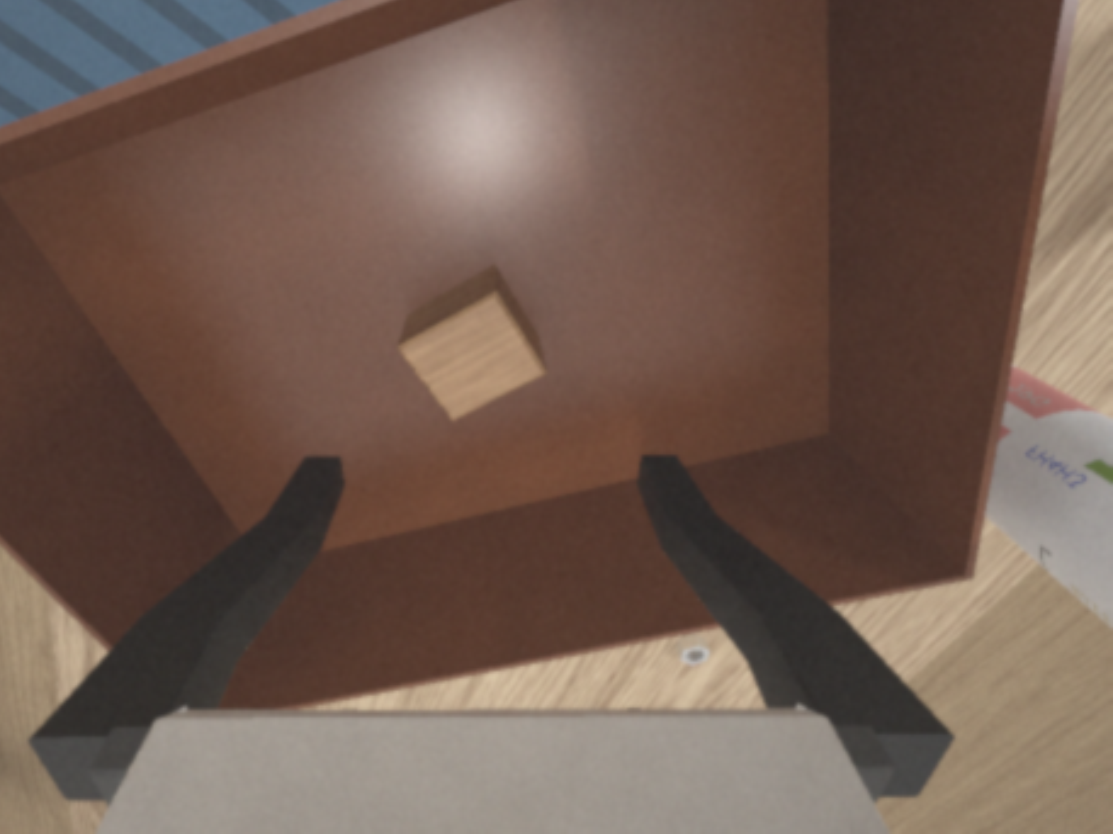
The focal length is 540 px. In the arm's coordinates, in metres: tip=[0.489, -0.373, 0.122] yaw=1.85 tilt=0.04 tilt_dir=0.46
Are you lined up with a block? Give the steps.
Block: pixel (472, 344)
Where the gripper would land: (489, 358)
Error right in the picture: about -0.006 m
Error up in the picture: about 0.006 m
Picture right, in the arm's axes = (cos(yaw), sin(yaw)) = (cos(1.85), sin(1.85)) = (-0.276, 0.961)
Picture up, in the arm's axes = (-sin(yaw), cos(yaw)) = (-0.961, -0.276)
Move = error right * picture right + error up * picture up = -0.006 * (-0.276, 0.961) + 0.006 * (-0.961, -0.276) = (-0.004, -0.007) m
Target = tip + move = (0.489, -0.373) + (-0.004, -0.007) = (0.485, -0.380) m
Distance to move = sqrt((-0.004)^2 + (-0.007)^2) = 0.008 m
Lined up (within 0.02 m)? 0.008 < 0.02, so yes
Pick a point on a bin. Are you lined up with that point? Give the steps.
Bin: pixel (647, 205)
Where the gripper would land: (489, 358)
Error right in the picture: about 0.060 m
Error up in the picture: about 0.047 m
Picture right, in the arm's axes = (cos(yaw), sin(yaw)) = (cos(1.85), sin(1.85)) = (-0.276, 0.961)
Picture up, in the arm's axes = (-sin(yaw), cos(yaw)) = (-0.961, -0.276)
Move = error right * picture right + error up * picture up = 0.060 * (-0.276, 0.961) + 0.047 * (-0.961, -0.276) = (-0.062, 0.045) m
Target = tip + move = (0.489, -0.373) + (-0.062, 0.045) = (0.427, -0.328) m
Distance to move = sqrt((-0.062)^2 + 0.045^2) = 0.077 m
Lined up (within 0.02 m)? 0.077 >= 0.02, so no
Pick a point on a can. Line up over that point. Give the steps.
Can: pixel (1058, 487)
Where the gripper would land: (489, 358)
Error right in the picture: about 0.189 m
Error up in the picture: about -0.031 m
Picture right, in the arm's axes = (cos(yaw), sin(yaw)) = (cos(1.85), sin(1.85)) = (-0.276, 0.961)
Picture up, in the arm's axes = (-sin(yaw), cos(yaw)) = (-0.961, -0.276)
Move = error right * picture right + error up * picture up = 0.189 * (-0.276, 0.961) + (-0.031) * (-0.961, -0.276) = (-0.022, 0.190) m
Target = tip + move = (0.489, -0.373) + (-0.022, 0.190) = (0.467, -0.183) m
Distance to move = sqrt((-0.022)^2 + 0.190^2) = 0.191 m
Lined up already (within 0.02 m)? 0.191 >= 0.02, so no
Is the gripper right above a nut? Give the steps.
Nut: pixel (693, 647)
Where the gripper would land: (489, 358)
Error right in the picture: about 0.121 m
Error up in the picture: about -0.210 m
Picture right, in the arm's axes = (cos(yaw), sin(yaw)) = (cos(1.85), sin(1.85)) = (-0.276, 0.961)
Picture up, in the arm's axes = (-sin(yaw), cos(yaw)) = (-0.961, -0.276)
Move = error right * picture right + error up * picture up = 0.121 * (-0.276, 0.961) + (-0.210) * (-0.961, -0.276) = (0.168, 0.174) m
Target = tip + move = (0.489, -0.373) + (0.168, 0.174) = (0.657, -0.199) m
Distance to move = sqrt(0.168^2 + 0.174^2) = 0.242 m
Lined up (within 0.02 m)? 0.242 >= 0.02, so no
